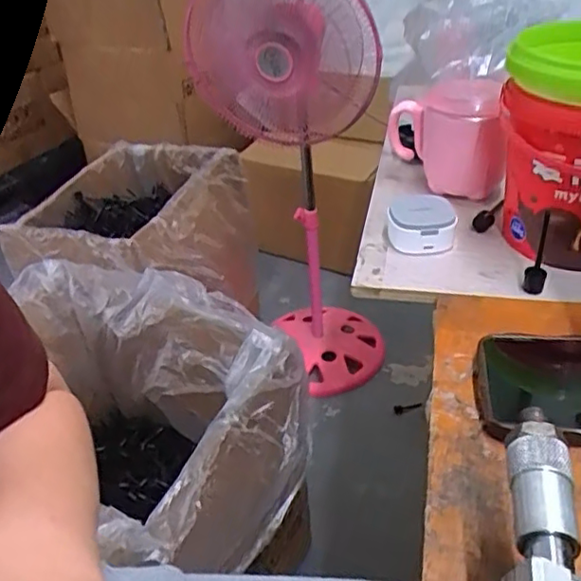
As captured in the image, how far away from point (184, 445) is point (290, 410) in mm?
403

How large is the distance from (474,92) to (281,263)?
1.28 metres

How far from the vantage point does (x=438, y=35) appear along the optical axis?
2.027 feet

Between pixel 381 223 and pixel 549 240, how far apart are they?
14.6cm

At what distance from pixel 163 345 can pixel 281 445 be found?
0.780 feet

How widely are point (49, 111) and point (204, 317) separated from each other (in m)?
1.83

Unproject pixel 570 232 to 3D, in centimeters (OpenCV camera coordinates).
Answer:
(20.3, -4.2, 43.9)

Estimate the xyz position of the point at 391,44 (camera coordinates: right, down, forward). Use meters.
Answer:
(0.239, -0.582, 1.425)

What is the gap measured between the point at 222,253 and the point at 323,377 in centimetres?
36.4

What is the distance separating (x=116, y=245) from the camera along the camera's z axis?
108.6cm

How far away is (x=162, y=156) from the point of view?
4.798ft

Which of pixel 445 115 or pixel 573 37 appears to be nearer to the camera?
pixel 573 37

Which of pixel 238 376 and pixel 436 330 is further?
pixel 238 376

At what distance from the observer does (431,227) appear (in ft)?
1.55

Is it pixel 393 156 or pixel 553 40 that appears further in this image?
pixel 393 156

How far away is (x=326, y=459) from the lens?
1.25 meters

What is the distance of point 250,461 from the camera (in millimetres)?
668

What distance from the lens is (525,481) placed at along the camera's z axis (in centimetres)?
22.9

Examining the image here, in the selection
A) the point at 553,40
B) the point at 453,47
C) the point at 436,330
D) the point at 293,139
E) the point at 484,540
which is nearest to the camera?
the point at 484,540

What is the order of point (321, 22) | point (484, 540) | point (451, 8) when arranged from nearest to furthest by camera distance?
point (484, 540) < point (451, 8) < point (321, 22)

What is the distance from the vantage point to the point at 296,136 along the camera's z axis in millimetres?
1126

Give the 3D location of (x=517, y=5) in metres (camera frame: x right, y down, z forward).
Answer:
(0.240, -0.300, 0.630)

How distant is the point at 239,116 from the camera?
112.5cm
